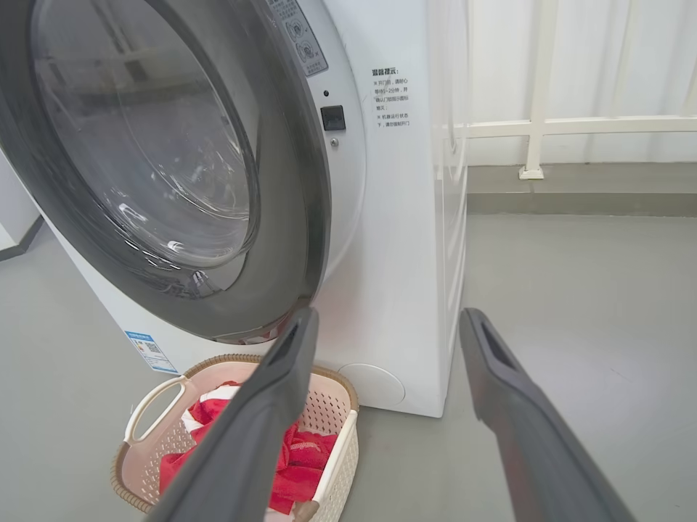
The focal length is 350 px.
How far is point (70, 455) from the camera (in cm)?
63.7
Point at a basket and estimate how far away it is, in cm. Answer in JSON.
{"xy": [330, 412], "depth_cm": 54.6}
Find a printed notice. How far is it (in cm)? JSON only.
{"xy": [388, 82], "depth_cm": 30.3}
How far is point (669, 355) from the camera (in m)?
0.652
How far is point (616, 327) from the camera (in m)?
0.729
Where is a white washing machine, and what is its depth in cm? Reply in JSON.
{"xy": [189, 194], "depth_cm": 48.7}
